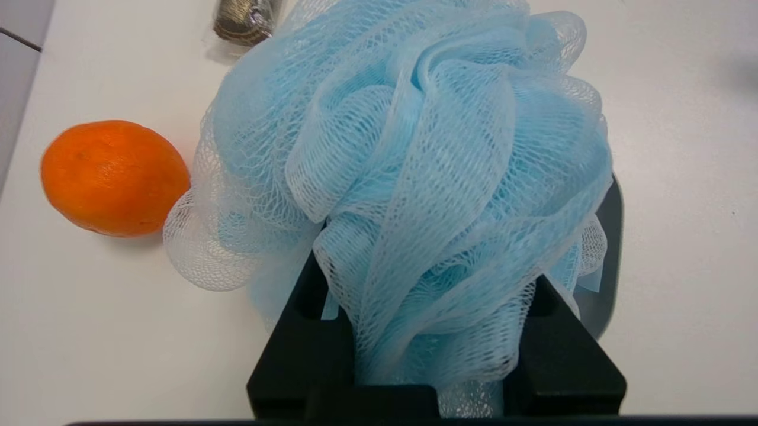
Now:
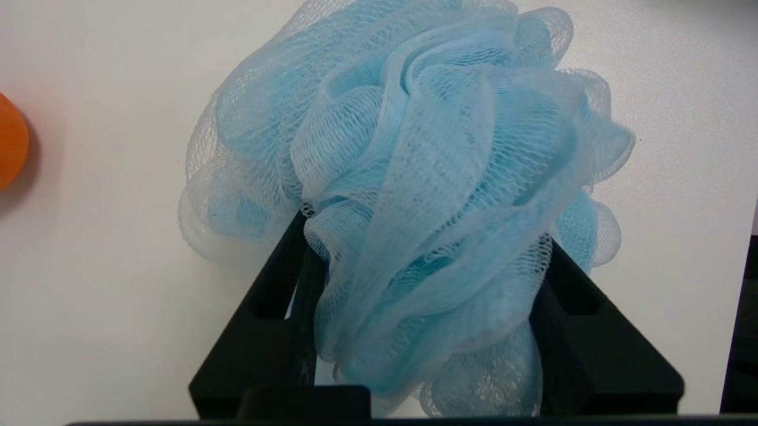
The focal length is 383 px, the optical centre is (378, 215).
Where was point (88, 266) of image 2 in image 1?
[214, 295]
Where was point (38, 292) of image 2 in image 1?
[172, 314]
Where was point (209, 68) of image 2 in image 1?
hidden
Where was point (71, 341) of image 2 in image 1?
[192, 360]
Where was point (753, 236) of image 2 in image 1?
out of view
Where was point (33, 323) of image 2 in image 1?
[164, 341]
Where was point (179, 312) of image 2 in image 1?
hidden
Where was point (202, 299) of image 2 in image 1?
hidden
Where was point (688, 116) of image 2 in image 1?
out of view
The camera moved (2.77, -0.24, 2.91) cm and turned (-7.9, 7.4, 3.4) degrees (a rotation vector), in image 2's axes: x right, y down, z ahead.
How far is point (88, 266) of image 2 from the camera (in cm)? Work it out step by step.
Same point in image 1: (214, 295)
Lens distortion: small
Corrected for the turn = (214, 295) rotated by (7.9, -7.4, -3.4) degrees = (160, 256)
Shift in x = 160 - 88 = 72 px
Pixels from centre = 160 - 378 = -218 px
Depth = (focal length * move right - pixels from centre * move ahead) / shift = (383 * 2.77 - (-218) * 2.91) / 72 = (1060.91 - (-634.38)) / 72 = 1695.29 / 72 = 23.5 cm
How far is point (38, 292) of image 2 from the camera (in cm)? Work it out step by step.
Same point in image 1: (172, 314)
Lens distortion: small
Corrected for the turn = (172, 314) rotated by (7.9, -7.4, -3.4) degrees = (116, 279)
Shift in x = 116 - 38 = 78 px
Pixels from centre = 116 - 378 = -262 px
Depth = (focal length * move right - pixels from centre * move ahead) / shift = (383 * 2.77 - (-262) * 2.91) / 78 = (1060.91 - (-762.42)) / 78 = 1823.33 / 78 = 23.4 cm
